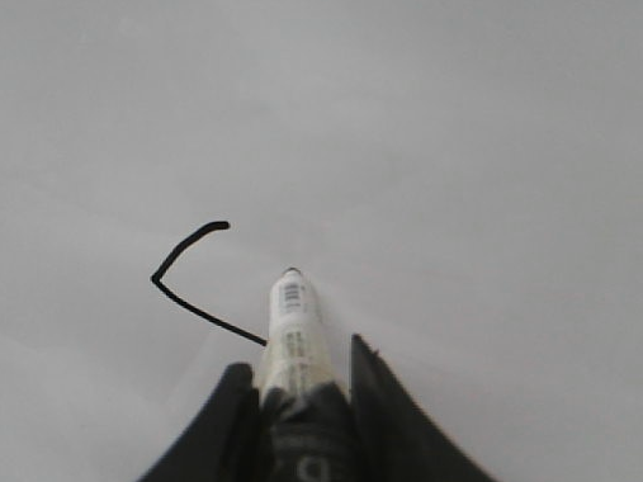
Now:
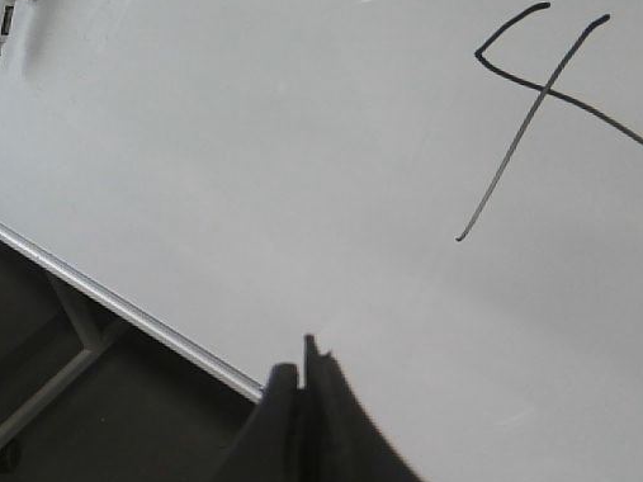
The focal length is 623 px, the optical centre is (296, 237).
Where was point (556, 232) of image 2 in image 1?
out of view
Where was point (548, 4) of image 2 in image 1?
[226, 224]
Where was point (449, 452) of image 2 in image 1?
out of view
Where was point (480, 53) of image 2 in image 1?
[157, 278]
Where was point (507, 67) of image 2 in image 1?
[198, 300]
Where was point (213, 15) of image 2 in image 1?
out of view
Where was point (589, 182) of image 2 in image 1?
hidden
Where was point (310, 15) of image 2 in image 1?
out of view
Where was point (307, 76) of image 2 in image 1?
out of view
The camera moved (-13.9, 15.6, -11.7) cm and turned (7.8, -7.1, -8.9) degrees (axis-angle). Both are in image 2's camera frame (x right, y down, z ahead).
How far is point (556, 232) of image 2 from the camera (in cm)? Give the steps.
Same point in image 1: out of view, so can't triangulate
Depth ≈ 37.1 cm
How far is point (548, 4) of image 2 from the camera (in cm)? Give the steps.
Same point in image 1: (226, 224)
Lens distortion: small
Without the rotation = (226, 224) rotated by (-7.8, 7.1, 8.9) degrees = (299, 304)
Shift in y = 304 − 4 = 300 px
Pixels from centre = 304 − 237 = 67 px
Depth = (focal length × move down − pixels from centre × move ahead) ÷ shift = (623 × 15.6 − 67 × (-11.7)) ÷ 300 = (9718.8 − (-783.9)) ÷ 300 = 10502.7 ÷ 300 = 35.0 cm
